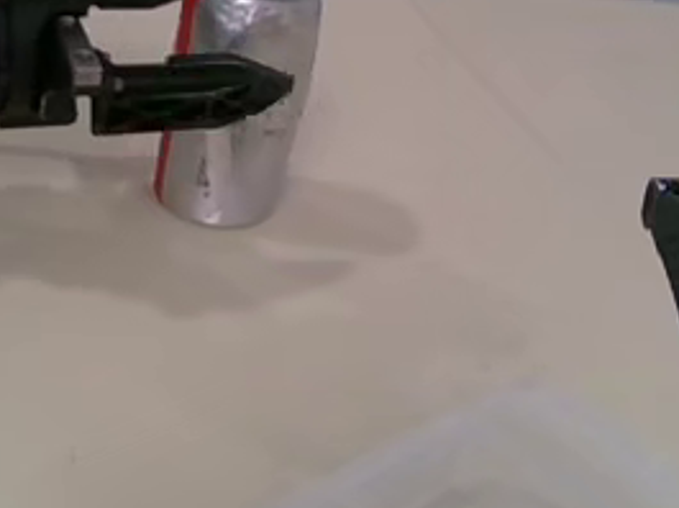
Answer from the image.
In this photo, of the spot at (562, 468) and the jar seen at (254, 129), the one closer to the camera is the spot at (562, 468).
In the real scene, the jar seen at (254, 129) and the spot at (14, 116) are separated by 94mm, point to point.
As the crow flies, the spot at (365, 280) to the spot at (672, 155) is 241mm.
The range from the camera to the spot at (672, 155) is 556mm.
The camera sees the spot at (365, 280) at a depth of 394mm.
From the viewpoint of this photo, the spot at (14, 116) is 332mm away.
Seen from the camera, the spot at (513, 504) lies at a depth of 311mm.
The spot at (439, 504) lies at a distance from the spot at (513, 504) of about 24mm.
